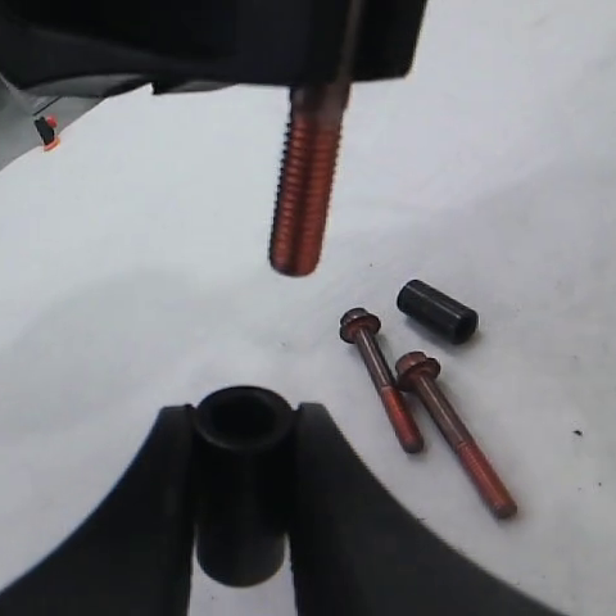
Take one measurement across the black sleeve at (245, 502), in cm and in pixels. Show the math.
Actual size ≈ 3.7 cm
Edges: (245, 386), (245, 587)
Size in the image = 587 − 386 = 201 px
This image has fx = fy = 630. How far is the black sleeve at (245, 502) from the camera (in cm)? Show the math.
Distance from the camera = focal length × actual size / size in the image = 630 × 3.7 / 201 = 11.6 cm
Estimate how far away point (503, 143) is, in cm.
35.4
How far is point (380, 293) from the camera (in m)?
0.325
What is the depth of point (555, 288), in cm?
28.3
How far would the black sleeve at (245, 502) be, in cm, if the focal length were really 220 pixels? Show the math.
Distance from the camera = focal length × actual size / size in the image = 220 × 3.7 / 201 = 4.0 cm
